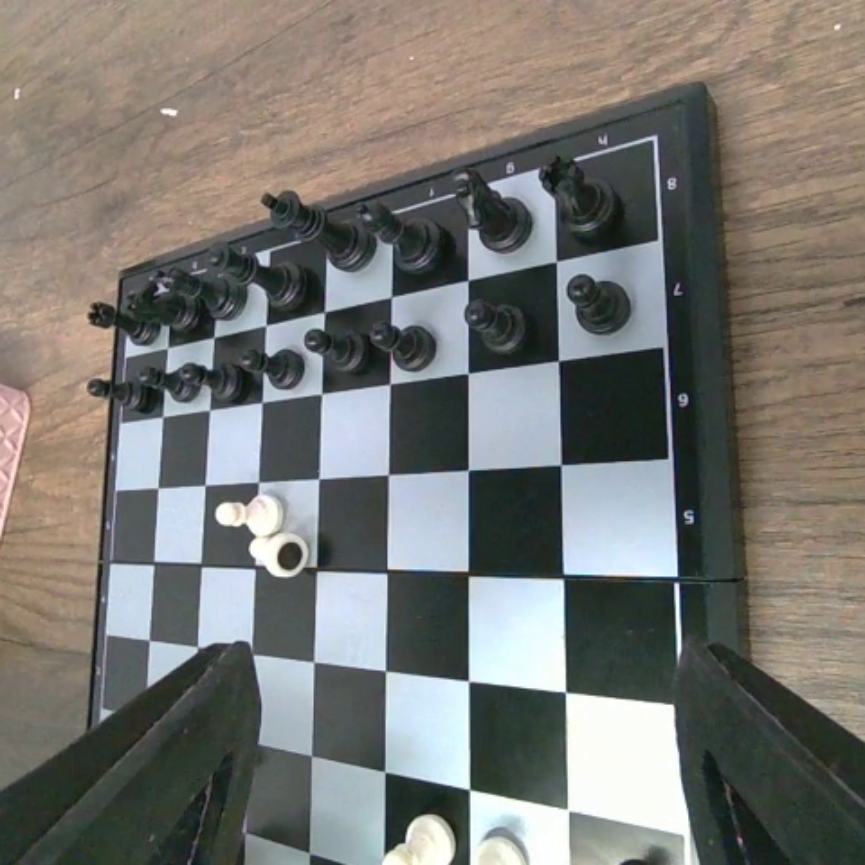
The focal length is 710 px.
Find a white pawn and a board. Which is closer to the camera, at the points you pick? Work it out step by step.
White pawn: pixel (264, 514), depth ≈ 26.0 cm
Board: pixel (516, 518), depth ≈ 21.4 cm
Comparison: 21.4 < 26.0
Closer: board
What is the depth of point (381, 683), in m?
0.232
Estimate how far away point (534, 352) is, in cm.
21.8
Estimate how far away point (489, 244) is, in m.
0.226
